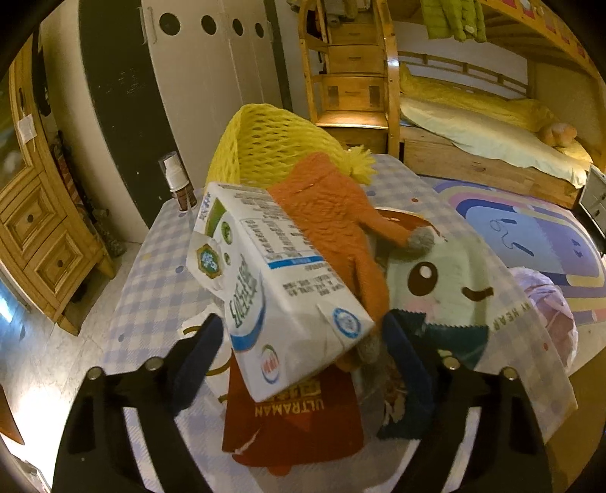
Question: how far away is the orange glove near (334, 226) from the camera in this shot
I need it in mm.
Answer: 146 millimetres

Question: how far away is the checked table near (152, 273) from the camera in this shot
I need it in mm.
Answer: 241 millimetres

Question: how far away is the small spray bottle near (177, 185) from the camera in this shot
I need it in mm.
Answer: 302 millimetres

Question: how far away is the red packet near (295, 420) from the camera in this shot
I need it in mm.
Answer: 108 millimetres

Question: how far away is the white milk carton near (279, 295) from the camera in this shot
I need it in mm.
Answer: 83 millimetres

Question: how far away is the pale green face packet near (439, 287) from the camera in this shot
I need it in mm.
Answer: 128 millimetres

